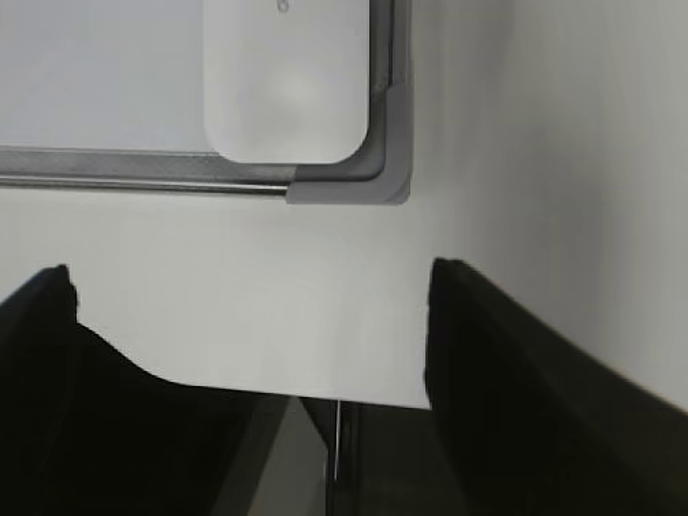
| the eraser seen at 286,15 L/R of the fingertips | right |
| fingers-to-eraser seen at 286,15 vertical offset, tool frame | up by 1.6 centimetres |
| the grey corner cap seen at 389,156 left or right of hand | right |
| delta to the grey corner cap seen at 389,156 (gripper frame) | right by 6.1 centimetres, then down by 3.8 centimetres, then forward by 15.4 centimetres |
